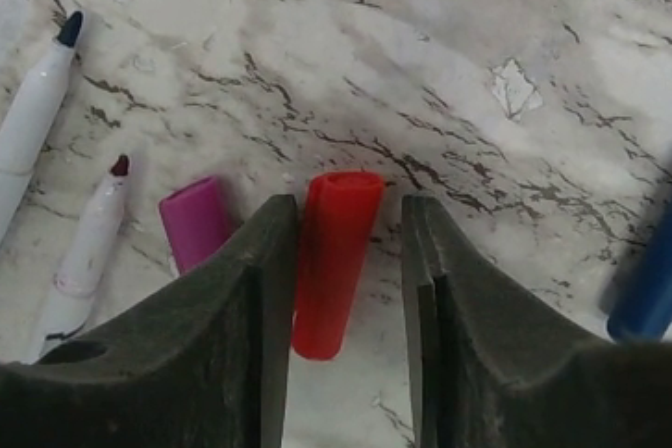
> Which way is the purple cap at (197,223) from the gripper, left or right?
Left
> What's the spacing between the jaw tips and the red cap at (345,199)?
Approx. 0.7 centimeters
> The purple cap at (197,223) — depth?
Approx. 14.6 centimeters
